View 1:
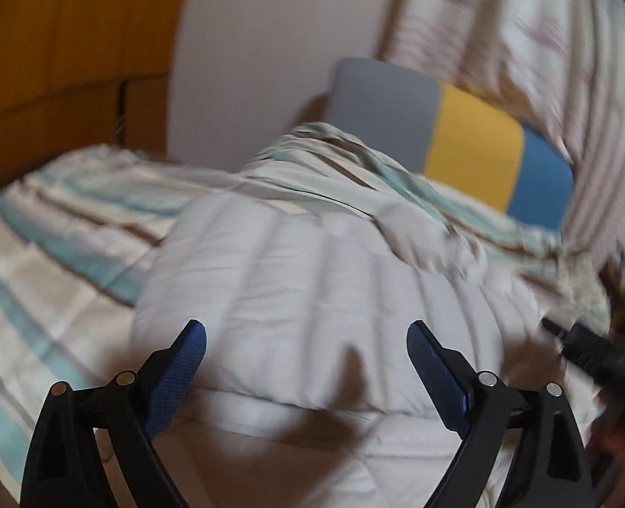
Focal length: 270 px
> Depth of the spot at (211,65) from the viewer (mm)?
It's about 1062 millimetres away.
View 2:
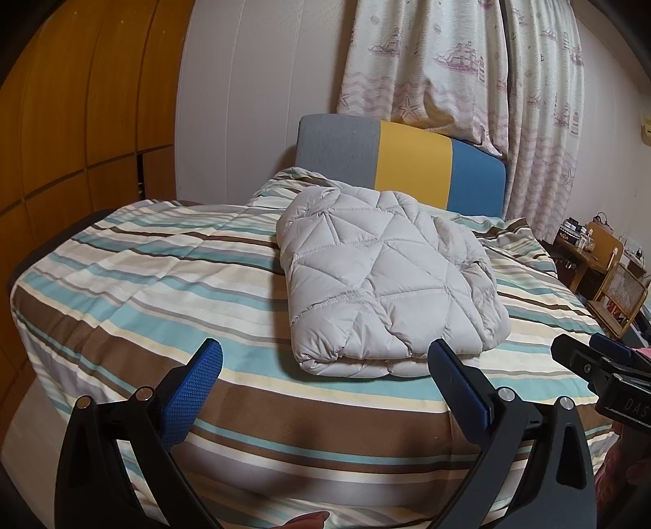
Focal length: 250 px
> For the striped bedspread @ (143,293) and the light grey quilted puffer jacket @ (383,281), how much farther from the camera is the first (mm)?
Roughly 48 millimetres farther from the camera.
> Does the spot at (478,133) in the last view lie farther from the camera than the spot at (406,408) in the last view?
Yes.
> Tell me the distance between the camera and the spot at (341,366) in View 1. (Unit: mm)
Roughly 149 millimetres.
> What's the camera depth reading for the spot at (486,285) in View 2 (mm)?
Somewhere near 289 millimetres.
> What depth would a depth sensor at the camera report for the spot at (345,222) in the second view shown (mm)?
Maybe 333 millimetres.
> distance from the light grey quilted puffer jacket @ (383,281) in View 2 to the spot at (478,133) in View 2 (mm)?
Looks like 1314 millimetres.
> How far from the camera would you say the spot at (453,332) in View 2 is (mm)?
Roughly 234 millimetres from the viewpoint.
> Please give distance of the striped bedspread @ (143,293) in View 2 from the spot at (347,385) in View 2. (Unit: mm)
About 318 millimetres apart.
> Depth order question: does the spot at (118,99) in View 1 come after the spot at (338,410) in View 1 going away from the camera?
Yes.
